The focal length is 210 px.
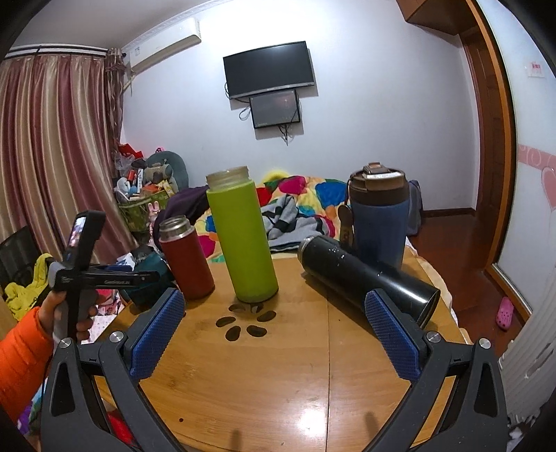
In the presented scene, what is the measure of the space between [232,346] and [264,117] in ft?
5.878

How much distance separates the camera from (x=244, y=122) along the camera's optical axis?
68.87 inches

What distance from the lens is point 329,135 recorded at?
1.690 metres

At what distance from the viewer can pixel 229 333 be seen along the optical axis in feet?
0.806

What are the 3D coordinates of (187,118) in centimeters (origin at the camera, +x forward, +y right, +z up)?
(178.4, -84.0, 110.1)

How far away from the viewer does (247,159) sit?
1.892 meters

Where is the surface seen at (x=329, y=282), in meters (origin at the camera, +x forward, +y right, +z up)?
(0.262, 0.073, -0.066)

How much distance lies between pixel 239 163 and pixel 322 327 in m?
1.879

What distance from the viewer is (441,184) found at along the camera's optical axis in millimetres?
1637

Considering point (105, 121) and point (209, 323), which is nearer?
point (209, 323)

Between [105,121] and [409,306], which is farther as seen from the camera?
[105,121]

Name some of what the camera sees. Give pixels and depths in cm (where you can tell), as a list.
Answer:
- green bottle (243, 236): 26.0 cm
- black flask (368, 278): 21.1 cm
- red flask (186, 257): 29.6 cm
- cup (157, 292)
- table (278, 365): 19.1 cm
- blue tumbler (379, 223): 23.9 cm

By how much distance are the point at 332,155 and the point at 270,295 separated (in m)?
1.729

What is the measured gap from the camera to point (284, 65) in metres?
1.418

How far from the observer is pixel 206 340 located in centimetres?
23.7

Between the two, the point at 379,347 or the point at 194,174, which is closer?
the point at 379,347

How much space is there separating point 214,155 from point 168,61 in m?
1.254

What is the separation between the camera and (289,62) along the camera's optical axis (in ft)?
4.597
